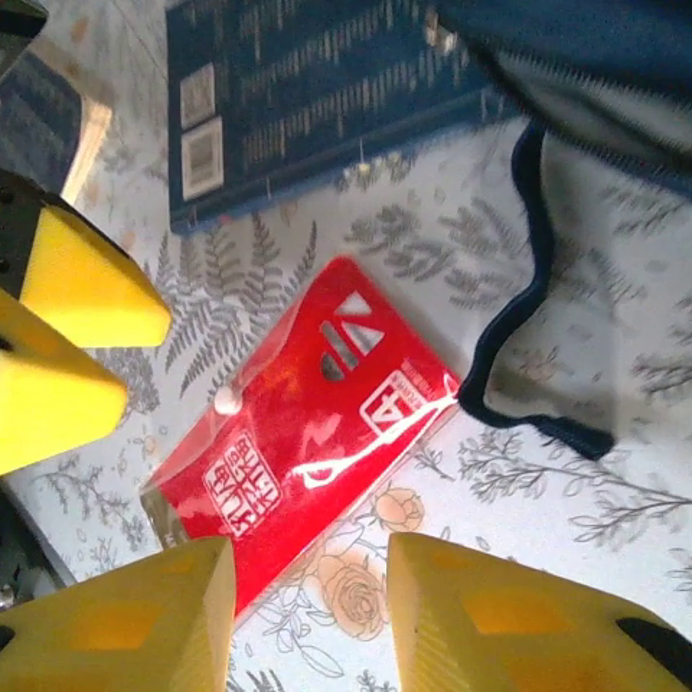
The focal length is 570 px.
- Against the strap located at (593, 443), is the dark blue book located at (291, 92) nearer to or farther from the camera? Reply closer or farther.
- farther
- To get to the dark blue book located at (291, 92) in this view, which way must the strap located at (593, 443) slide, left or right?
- left
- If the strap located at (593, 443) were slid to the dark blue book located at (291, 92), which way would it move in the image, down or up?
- up
